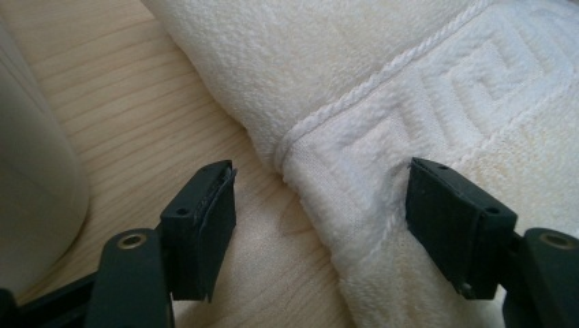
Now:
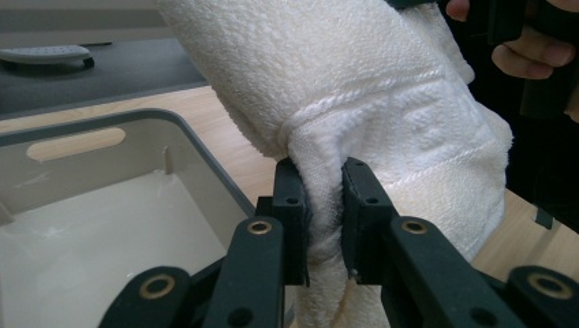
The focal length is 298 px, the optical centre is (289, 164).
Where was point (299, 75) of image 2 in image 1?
moved
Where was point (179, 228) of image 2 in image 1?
out of view
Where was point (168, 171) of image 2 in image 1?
out of view
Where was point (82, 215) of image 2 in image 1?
out of view
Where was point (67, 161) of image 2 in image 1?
out of view
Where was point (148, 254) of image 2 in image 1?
out of view
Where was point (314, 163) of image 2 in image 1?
moved
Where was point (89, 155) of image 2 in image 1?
out of view
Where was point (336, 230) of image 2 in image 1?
moved
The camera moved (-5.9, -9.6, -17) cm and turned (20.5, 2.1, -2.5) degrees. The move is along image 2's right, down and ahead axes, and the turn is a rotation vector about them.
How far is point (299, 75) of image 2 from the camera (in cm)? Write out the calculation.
Match in image 1: it moved, so can't triangulate
Estimated depth ≈ 9.2 cm
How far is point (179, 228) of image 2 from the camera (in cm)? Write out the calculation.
Match in image 1: out of view, so can't triangulate
Estimated depth ≈ 31.6 cm
